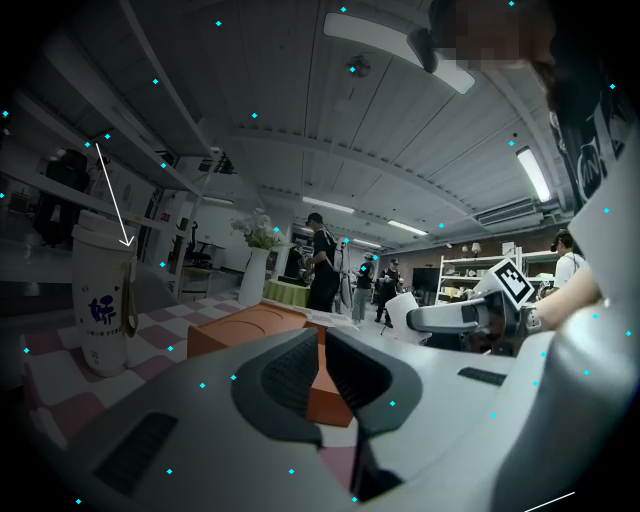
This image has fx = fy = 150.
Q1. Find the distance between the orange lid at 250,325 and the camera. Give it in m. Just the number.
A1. 0.26

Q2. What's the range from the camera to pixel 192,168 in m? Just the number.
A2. 1.37

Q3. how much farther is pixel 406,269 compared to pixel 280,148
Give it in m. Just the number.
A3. 2.67

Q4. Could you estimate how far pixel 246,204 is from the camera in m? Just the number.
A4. 4.41

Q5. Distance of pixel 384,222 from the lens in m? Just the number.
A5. 4.23

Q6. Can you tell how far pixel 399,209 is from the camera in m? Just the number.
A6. 3.53

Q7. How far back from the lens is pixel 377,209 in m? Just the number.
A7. 3.82

